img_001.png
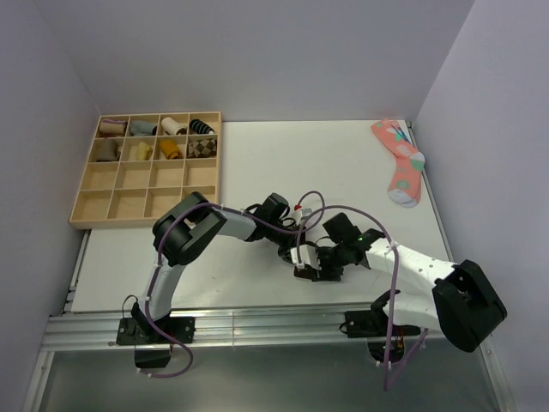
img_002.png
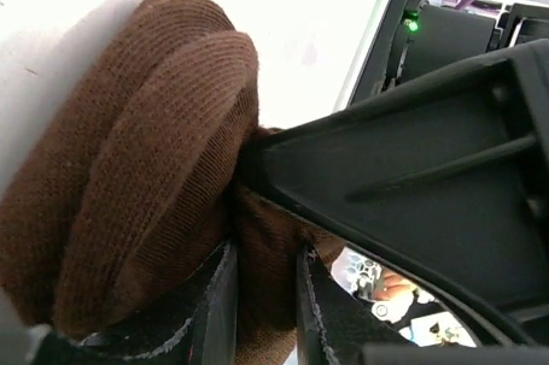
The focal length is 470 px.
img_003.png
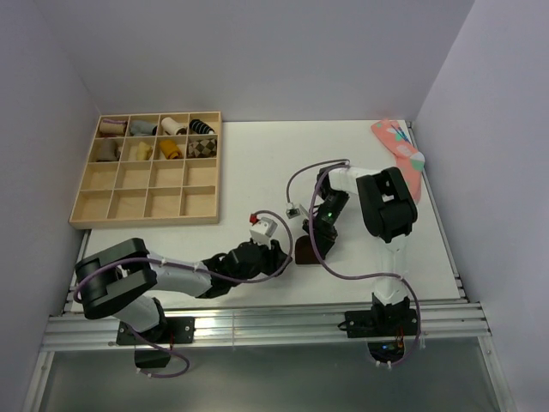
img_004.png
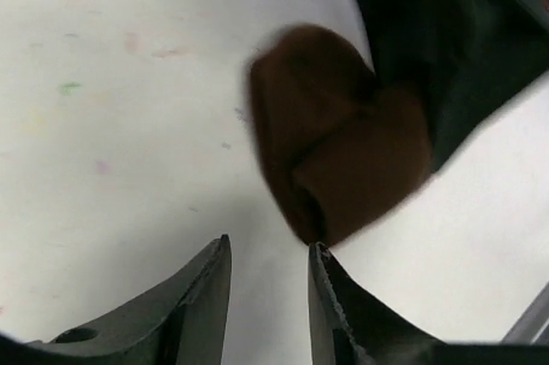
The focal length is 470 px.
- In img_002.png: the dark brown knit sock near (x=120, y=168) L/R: Left
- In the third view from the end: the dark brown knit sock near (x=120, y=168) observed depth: 86 mm
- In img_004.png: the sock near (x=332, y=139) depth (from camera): 201 mm
